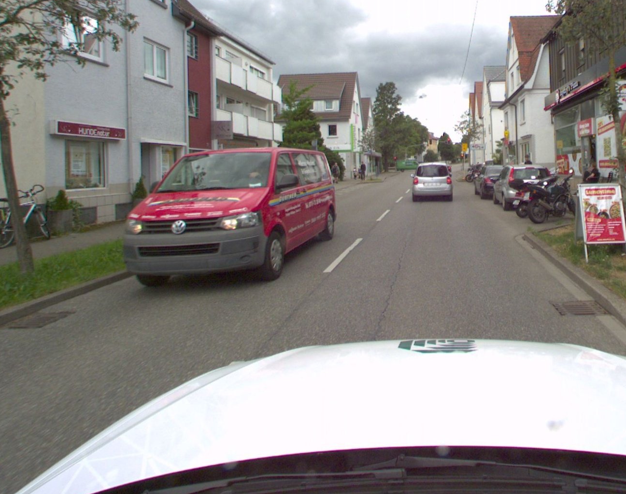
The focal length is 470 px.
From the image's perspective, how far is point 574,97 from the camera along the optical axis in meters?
17.8

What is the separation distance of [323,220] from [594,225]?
5108 millimetres

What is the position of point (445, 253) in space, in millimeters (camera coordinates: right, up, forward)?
(2257, -140, 7804)

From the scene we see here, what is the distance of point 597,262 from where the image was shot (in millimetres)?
5905

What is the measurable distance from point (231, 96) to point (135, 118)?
1400 centimetres

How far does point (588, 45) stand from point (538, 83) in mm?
23584

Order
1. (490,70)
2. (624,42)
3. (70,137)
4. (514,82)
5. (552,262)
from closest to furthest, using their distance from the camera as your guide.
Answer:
(624,42) → (552,262) → (70,137) → (514,82) → (490,70)

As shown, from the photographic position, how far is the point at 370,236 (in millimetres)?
10149

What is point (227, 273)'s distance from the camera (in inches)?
296

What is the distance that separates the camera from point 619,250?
629cm

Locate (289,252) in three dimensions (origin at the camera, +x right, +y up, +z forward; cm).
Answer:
(-28, -6, 750)

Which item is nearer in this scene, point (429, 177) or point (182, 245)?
point (182, 245)

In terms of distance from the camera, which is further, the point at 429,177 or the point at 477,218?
the point at 429,177

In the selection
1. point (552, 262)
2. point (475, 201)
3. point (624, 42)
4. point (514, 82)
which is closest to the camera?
point (624, 42)

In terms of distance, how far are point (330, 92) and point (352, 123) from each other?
4.73 meters

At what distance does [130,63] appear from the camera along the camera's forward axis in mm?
16055

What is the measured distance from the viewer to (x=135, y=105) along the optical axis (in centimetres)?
1645

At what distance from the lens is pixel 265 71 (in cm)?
3469

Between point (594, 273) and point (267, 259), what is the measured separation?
14.5ft

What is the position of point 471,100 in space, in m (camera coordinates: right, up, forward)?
(25.53, 23.13, 70.28)

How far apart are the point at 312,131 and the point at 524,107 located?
22577 mm

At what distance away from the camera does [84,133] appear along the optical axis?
14220 mm

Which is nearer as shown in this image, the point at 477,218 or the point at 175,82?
the point at 477,218
